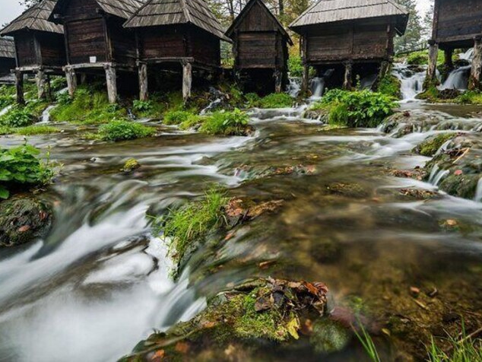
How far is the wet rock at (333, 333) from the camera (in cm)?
162.0
